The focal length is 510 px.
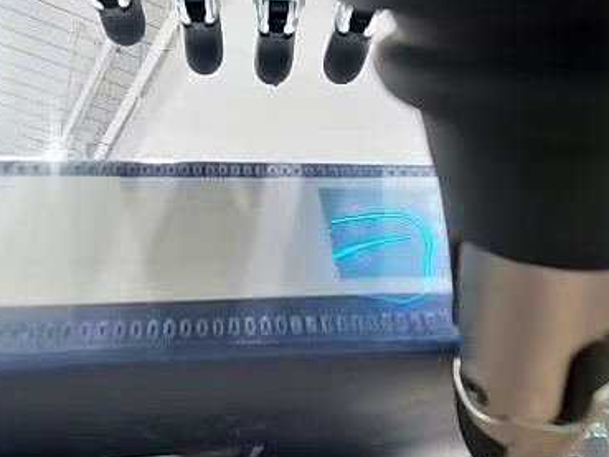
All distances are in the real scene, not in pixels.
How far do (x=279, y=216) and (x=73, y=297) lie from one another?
48mm

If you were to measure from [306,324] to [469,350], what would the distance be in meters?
0.03

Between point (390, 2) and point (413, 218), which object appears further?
point (413, 218)

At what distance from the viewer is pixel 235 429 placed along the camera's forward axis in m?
0.13

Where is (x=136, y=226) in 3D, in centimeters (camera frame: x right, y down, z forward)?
(-3.6, 0.0, 10.7)

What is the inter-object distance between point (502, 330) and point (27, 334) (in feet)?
0.26

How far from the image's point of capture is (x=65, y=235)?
0.10m

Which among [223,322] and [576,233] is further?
[223,322]

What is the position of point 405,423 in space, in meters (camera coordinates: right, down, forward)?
(0.026, 0.051, 0.143)

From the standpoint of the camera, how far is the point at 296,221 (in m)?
0.12

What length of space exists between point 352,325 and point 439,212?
0.135 ft

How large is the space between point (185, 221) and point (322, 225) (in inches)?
1.23

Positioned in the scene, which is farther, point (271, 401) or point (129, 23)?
point (129, 23)

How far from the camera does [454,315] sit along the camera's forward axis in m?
0.09

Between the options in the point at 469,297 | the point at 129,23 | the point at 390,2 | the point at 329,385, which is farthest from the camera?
the point at 129,23

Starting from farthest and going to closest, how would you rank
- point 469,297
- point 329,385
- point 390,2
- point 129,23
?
point 129,23 > point 329,385 > point 469,297 > point 390,2

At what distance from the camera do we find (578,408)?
0.09m

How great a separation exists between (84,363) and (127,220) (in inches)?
1.29

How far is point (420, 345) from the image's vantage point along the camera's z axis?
0.10m

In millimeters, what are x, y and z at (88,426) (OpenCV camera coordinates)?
(-49, 45, 114)

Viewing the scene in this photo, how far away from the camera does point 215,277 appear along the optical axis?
104 mm

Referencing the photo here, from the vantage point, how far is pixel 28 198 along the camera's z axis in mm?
105

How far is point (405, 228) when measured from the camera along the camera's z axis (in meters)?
0.12
